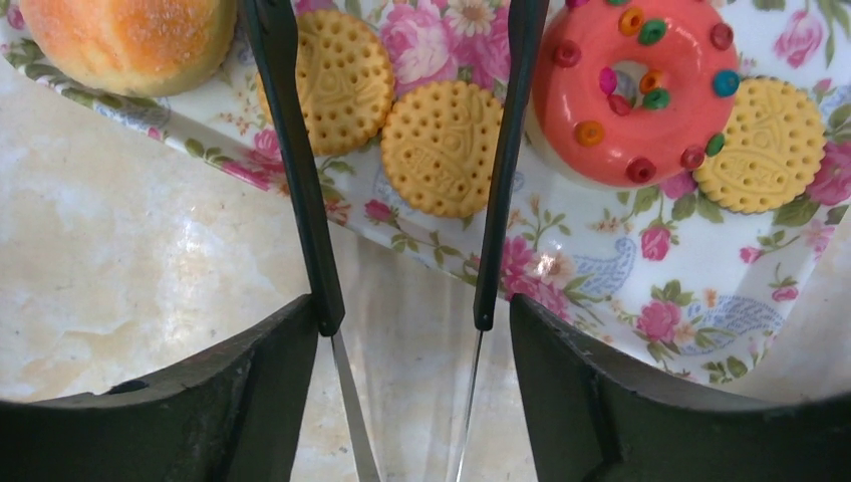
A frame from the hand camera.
Q: Given the location of the bun at (139, 49), what camera-frame translation (left/right, up/down, forward/back) would bring the red doughnut at (630, 153) to it?
(1) left 148 millimeters, down 29 millimeters, back 7 millimeters
(2) right 148 millimeters, up 29 millimeters, back 7 millimeters
(3) left 148 millimeters, up 29 millimeters, back 7 millimeters
(4) right 148 millimeters, down 29 millimeters, back 7 millimeters
A: (3) left 148 millimeters, up 29 millimeters, back 7 millimeters
Q: Up or down in the image: which way must the rose tray at (674, 275) move to reach the red doughnut?
(1) down
(2) up
A: (2) up
Q: For the gripper to distance itself from the rose tray at (674, 275), does it need to move left or right?
(1) left
(2) right
A: (1) left
